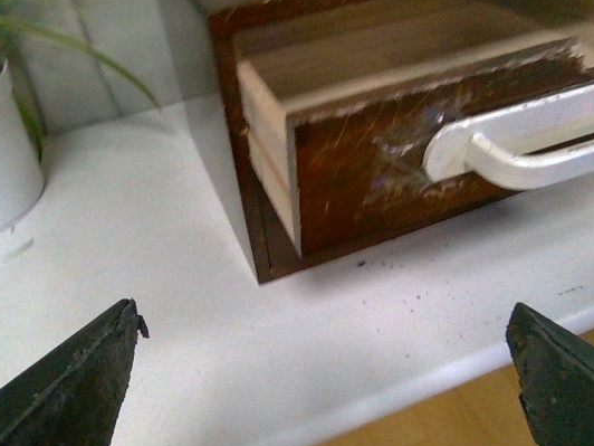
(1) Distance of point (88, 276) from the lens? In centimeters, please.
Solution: 39.2 cm
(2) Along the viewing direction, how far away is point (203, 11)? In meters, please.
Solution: 0.233 m
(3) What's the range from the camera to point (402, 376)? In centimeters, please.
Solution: 30.0 cm
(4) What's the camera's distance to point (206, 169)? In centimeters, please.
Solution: 48.8 cm
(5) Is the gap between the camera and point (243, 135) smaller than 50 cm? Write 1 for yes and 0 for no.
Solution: 1
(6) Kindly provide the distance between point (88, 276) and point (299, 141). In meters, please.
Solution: 0.297 m
